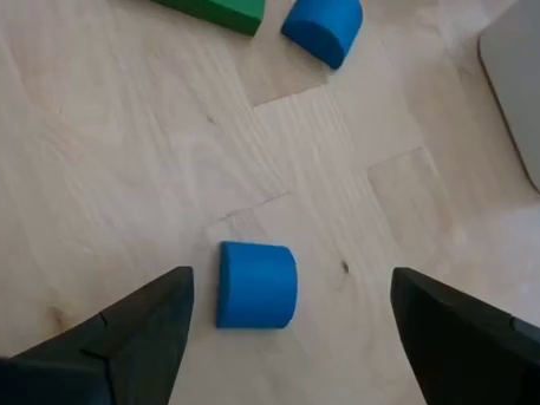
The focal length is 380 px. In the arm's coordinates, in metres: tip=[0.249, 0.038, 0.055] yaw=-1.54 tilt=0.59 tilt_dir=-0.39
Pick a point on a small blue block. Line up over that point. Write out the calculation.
Small blue block: at (257, 285)
Where the gripper would land: (252, 279)
Gap right in the picture ≈ 0.002 m
Gap up in the picture ≈ -0.002 m
Picture right, in the arm's axes = (cos(yaw), sin(yaw)) = (cos(-1.54), sin(-1.54)) = (0.031, -1.000)
Picture up, in the arm's axes = (-sin(yaw), cos(yaw)) = (1.000, 0.031)
Move = gap right · picture right + gap up · picture up = 0.002 · (0.031, -1.000) + (-0.002) · (1.000, 0.031) = (-0.002, -0.002) m
Target = tip + move = (0.249, 0.038) + (-0.002, -0.002) = (0.247, 0.036) m
Length of the move = √((-0.002)² + (-0.002)²) = 0.003 m
Lined up already (within 0.02 m)? 0.003 < 0.02, so yes
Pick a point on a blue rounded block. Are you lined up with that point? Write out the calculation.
Blue rounded block: at (321, 27)
Where the gripper would land: (252, 279)
Gap right in the picture ≈ 0.035 m
Gap up in the picture ≈ 0.122 m
Picture right, in the arm's axes = (cos(yaw), sin(yaw)) = (cos(-1.54), sin(-1.54)) = (0.031, -1.000)
Picture up, in the arm's axes = (-sin(yaw), cos(yaw)) = (1.000, 0.031)
Move = gap right · picture right + gap up · picture up = 0.035 · (0.031, -1.000) + 0.122 · (1.000, 0.031) = (0.123, -0.031) m
Target = tip + move = (0.249, 0.038) + (0.123, -0.031) = (0.372, 0.007) m
Length of the move = √(0.123² + (-0.031)²) = 0.127 m
Lined up (within 0.02 m)? 0.127 ≥ 0.02, so no
